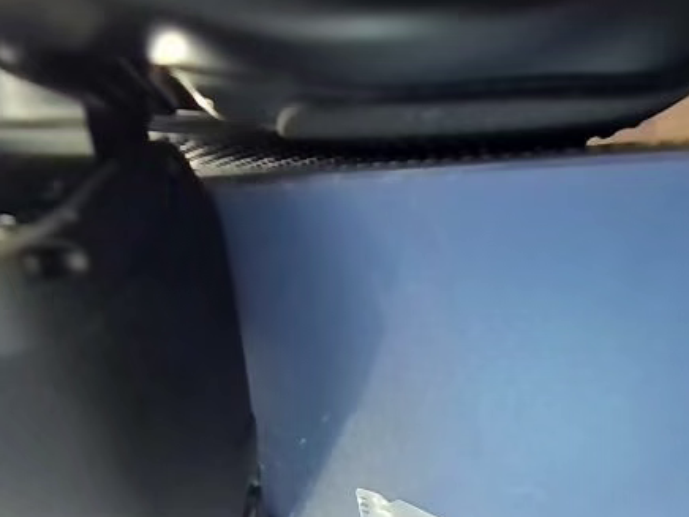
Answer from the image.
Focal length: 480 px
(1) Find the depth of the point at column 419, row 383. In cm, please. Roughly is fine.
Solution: Approximately 8 cm
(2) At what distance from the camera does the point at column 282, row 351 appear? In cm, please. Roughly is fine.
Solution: Approximately 8 cm
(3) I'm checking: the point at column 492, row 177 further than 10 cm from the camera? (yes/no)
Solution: No
